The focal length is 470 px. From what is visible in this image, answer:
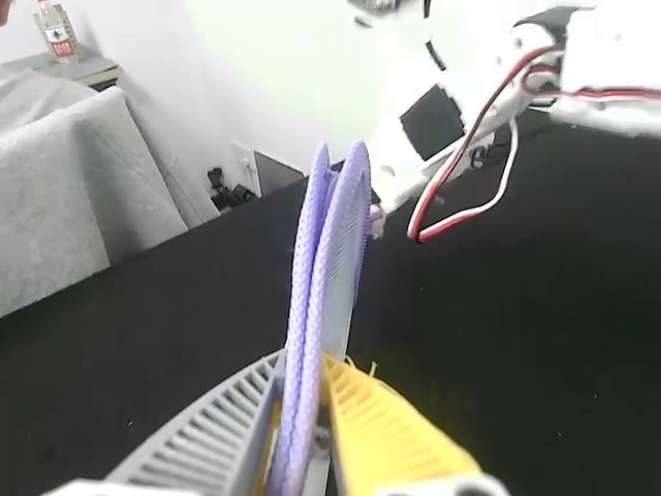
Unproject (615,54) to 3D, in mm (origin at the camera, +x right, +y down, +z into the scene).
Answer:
(164, -104, 260)

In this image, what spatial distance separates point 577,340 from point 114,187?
2.080ft

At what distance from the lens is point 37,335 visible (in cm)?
48.6

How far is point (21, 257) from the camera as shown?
0.605m

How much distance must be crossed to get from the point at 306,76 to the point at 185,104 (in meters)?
0.656

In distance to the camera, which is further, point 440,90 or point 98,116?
point 98,116

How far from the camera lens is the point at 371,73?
3.647 feet

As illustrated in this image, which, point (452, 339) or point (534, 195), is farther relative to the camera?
point (534, 195)

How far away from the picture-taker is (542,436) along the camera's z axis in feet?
1.053

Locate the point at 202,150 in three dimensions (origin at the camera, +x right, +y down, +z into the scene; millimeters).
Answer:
(-470, -371, 1897)

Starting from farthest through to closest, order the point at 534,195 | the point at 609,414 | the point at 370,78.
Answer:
the point at 370,78, the point at 534,195, the point at 609,414

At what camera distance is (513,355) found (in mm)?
381

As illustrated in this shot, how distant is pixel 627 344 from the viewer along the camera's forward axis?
0.374 m

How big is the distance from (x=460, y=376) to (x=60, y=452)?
1.040ft

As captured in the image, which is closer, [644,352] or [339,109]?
[644,352]

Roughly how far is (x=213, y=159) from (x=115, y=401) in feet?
5.319

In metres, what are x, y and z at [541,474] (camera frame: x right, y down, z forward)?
(0.141, 0.148, 0.300)

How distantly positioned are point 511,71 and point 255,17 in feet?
4.425

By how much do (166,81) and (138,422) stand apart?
1.619 m

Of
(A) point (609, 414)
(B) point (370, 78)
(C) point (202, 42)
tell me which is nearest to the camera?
(A) point (609, 414)

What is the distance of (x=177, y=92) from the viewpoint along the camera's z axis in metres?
1.775

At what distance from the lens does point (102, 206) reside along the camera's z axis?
0.706 meters

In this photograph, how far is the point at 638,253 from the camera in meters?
0.461
